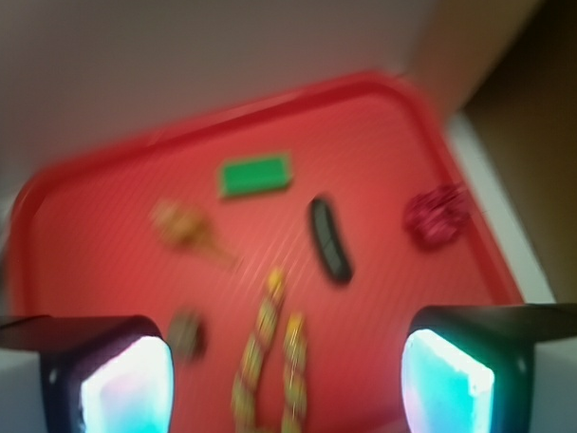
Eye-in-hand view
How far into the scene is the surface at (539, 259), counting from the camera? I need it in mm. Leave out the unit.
270
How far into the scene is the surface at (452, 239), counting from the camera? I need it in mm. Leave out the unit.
269
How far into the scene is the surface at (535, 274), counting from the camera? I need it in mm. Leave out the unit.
265
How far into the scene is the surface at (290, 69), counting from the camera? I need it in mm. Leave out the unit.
290
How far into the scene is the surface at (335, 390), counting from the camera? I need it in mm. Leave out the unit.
236
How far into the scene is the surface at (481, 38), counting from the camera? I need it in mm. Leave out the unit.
234
